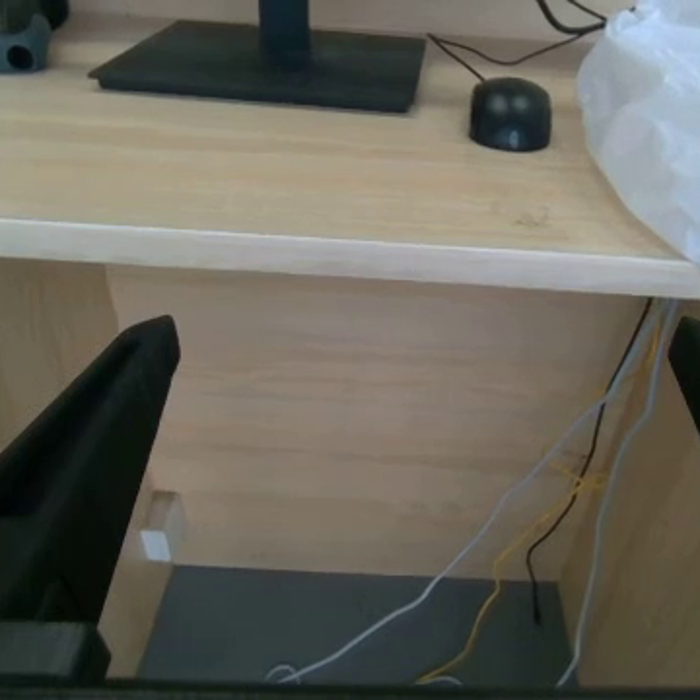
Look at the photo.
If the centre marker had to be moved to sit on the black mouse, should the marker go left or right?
right
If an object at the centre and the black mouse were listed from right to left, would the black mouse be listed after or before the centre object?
before
